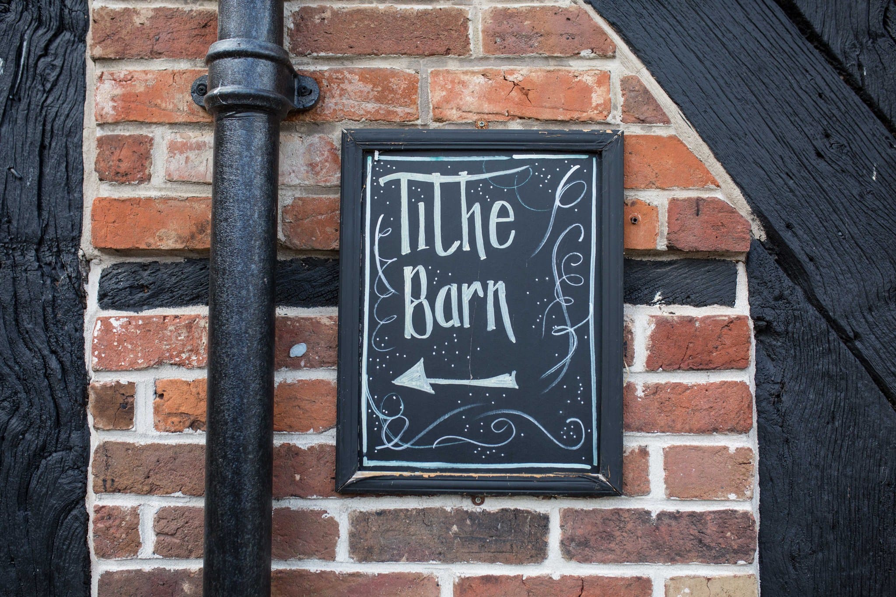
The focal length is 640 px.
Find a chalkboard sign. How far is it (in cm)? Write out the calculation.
Location: (479, 312)
Endpoints: (477, 491), (482, 131)
Size in the image = sqrt((482 - 477)**2 + (491 - 131)**2) = 360 px
True size ~ 43.3 cm
Depth = focal length * true size / size in the image = 640 * 43.3 / 360 = 77.0 cm
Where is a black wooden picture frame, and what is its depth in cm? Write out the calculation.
Location: (602, 314)
Endpoints: (481, 494), (487, 131)
Size in the image = sqrt((487 - 481)**2 + (494 - 131)**2) = 363 px
True size ~ 43.3 cm
Depth = focal length * true size / size in the image = 640 * 43.3 / 363 = 76.3 cm
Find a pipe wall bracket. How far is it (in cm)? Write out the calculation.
Location: (253, 80)
Endpoints: (193, 82), (319, 89)
Size in the image = sqrt((319 - 193)**2 + (89 - 82)**2) = 126 px
True size ~ 14.2 cm
Depth = focal length * true size / size in the image = 640 * 14.2 / 126 = 72.1 cm
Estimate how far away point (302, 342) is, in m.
0.785
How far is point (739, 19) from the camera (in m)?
0.799
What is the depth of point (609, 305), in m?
0.766
